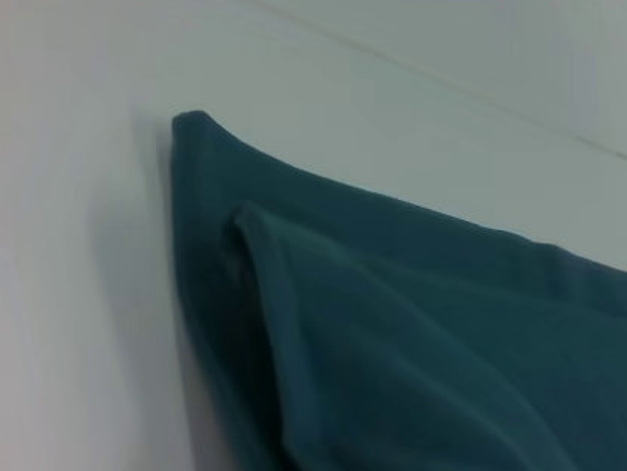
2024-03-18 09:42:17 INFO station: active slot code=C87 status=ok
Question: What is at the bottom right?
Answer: Dark teal folded fabric

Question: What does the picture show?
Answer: A dark teal piece of folded fabric lies on a plain, pale surface.

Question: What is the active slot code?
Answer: The active slot code is C87.

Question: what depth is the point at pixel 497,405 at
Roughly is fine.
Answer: 32 cm

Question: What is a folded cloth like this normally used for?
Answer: Possibly wiping, covering or wearing

